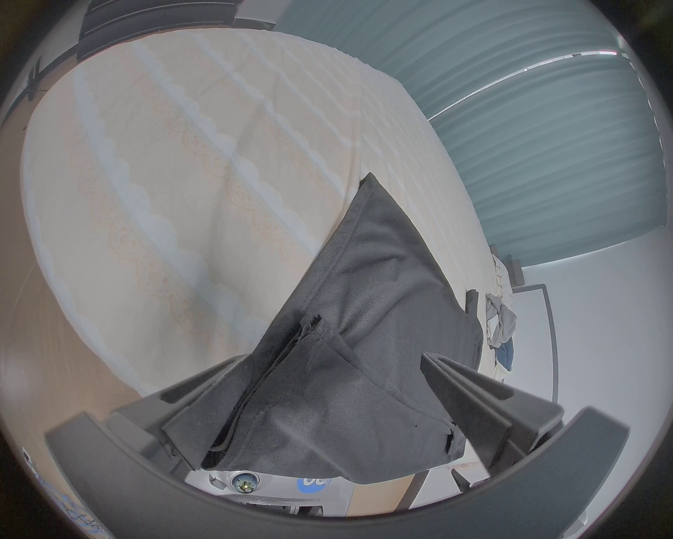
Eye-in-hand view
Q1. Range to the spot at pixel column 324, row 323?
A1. around 132 mm

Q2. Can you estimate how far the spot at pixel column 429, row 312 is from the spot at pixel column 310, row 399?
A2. around 209 mm

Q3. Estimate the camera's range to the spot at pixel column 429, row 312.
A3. around 247 mm

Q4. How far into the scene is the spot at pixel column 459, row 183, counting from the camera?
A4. around 829 mm

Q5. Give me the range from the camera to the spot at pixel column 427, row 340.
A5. around 232 mm

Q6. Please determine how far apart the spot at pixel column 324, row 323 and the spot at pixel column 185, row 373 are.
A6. around 97 mm

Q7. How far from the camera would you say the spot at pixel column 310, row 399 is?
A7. around 113 mm

